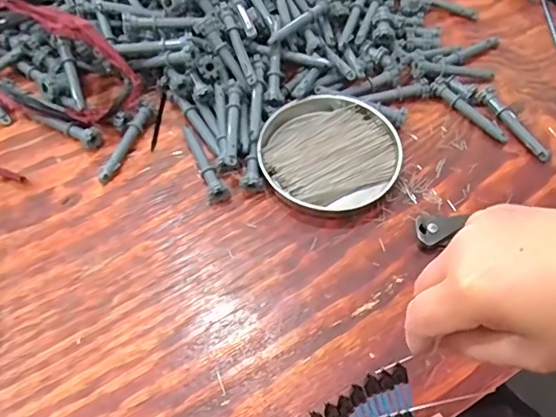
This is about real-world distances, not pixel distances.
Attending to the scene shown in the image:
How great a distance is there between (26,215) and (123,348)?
6.38 inches

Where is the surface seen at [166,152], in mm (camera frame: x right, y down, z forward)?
(-109, -55, 527)

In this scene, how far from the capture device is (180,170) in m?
0.516

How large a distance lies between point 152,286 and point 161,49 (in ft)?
0.797

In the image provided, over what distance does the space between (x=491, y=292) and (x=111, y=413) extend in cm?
29.8

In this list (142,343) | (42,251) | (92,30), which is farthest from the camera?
(92,30)

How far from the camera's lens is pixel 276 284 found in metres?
0.449

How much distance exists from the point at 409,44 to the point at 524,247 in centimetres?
40.7

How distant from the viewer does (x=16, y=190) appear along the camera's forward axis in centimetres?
50.2

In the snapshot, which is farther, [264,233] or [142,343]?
[264,233]

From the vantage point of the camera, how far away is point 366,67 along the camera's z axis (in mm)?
566

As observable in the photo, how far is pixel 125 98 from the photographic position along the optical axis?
20.83 inches

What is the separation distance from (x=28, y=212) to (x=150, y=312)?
0.511 feet

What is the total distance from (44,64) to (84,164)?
13.1 cm

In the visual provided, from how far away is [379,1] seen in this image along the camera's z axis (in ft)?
1.944

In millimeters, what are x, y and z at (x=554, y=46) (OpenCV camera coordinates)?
(318, -186, 595)

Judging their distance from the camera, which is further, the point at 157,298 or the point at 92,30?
the point at 92,30

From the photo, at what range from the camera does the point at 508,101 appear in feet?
1.797

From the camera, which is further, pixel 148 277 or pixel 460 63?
pixel 460 63

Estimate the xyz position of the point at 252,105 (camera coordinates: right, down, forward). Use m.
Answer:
(-0.024, -0.100, 0.519)

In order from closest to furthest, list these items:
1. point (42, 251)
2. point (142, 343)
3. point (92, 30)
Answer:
point (142, 343) < point (42, 251) < point (92, 30)

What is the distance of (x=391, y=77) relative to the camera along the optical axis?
0.554m

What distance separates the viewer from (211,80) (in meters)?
0.529
